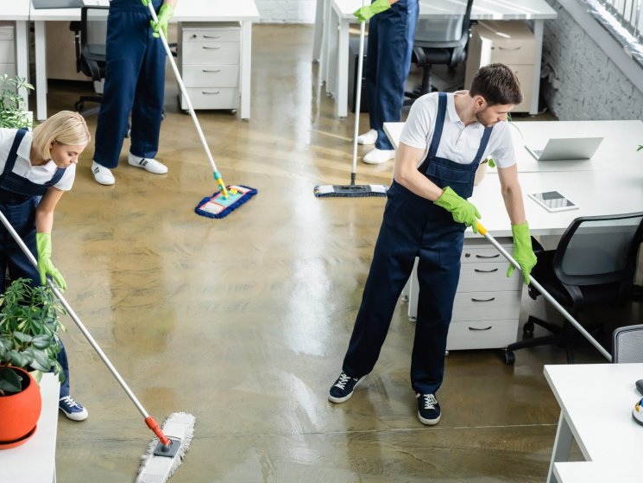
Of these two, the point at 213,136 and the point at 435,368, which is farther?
the point at 213,136

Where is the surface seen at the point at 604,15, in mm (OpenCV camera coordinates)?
(1794, -1433, 6467)

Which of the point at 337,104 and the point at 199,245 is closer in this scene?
the point at 199,245

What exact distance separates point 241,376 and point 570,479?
75.6 inches

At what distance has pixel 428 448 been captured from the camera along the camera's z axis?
13.3ft

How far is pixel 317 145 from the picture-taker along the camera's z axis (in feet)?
22.4

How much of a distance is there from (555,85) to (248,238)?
298 centimetres

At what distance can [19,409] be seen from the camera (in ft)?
9.04

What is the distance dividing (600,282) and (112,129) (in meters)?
3.06

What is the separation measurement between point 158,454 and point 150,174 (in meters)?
2.73

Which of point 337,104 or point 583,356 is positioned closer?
point 583,356

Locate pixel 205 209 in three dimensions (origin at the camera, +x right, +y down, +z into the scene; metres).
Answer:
(-0.66, -0.18, 5.83)

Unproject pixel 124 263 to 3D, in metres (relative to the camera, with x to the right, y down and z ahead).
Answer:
(-1.02, 0.12, 5.28)

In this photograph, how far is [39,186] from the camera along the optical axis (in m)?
3.58

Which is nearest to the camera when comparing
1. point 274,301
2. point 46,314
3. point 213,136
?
point 46,314

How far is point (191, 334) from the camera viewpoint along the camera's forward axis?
473 centimetres

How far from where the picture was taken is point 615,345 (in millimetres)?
3398

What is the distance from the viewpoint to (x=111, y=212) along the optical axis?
5809 mm

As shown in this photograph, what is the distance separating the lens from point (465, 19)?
6.81 metres

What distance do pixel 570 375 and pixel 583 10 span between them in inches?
162

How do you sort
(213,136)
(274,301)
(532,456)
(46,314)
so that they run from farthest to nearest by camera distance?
(213,136) → (274,301) → (532,456) → (46,314)

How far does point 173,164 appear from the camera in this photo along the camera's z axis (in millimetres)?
6432

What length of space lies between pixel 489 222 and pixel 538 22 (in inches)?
129
